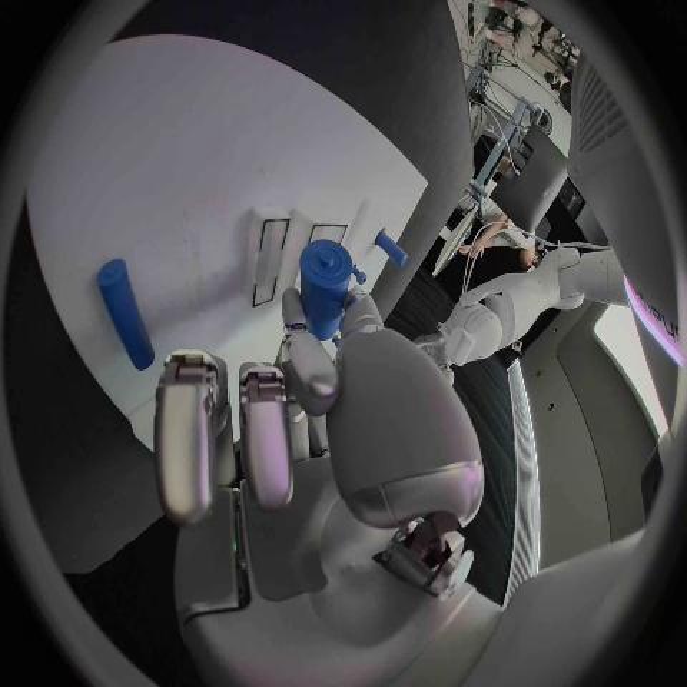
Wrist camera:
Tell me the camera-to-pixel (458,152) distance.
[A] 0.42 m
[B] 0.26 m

B

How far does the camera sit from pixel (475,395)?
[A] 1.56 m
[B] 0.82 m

A

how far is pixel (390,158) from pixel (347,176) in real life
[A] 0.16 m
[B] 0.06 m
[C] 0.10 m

B

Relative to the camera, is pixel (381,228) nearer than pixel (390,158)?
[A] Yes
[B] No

B

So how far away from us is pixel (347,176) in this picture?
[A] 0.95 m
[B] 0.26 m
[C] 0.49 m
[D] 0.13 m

D

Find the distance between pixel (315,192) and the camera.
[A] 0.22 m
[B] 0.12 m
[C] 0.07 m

B

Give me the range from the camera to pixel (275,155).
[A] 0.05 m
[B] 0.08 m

B

